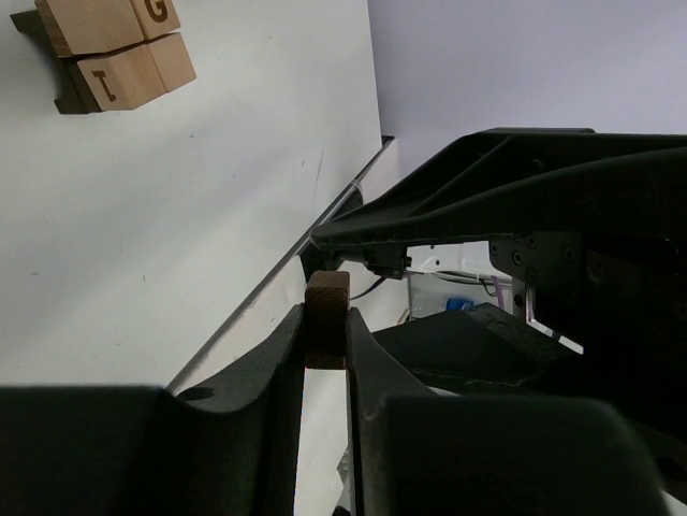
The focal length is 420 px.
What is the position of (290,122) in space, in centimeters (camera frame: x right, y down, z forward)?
(-6.4, -17.3, 52.3)

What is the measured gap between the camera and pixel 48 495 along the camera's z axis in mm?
29

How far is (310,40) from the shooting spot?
1.754 ft

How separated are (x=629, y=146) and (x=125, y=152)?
33.6 centimetres

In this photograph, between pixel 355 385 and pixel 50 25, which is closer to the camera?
pixel 355 385

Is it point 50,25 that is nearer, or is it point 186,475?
point 186,475

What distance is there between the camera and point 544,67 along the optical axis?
65.1 cm

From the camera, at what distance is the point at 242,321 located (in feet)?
1.61

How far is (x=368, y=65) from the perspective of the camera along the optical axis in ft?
2.29

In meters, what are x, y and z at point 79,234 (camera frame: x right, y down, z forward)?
(-0.194, -0.019, 0.308)

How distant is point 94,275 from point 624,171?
34.4cm

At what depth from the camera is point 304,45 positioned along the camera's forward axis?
524 mm

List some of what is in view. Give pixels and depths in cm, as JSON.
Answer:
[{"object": "small dark brown wooden block", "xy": [326, 306], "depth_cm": 14.3}]

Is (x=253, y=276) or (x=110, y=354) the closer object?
(x=110, y=354)

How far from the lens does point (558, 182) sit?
10.8cm

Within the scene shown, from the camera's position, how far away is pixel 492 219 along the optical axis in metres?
0.12

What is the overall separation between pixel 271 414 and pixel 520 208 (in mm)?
86

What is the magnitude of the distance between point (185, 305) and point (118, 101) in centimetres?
21.4
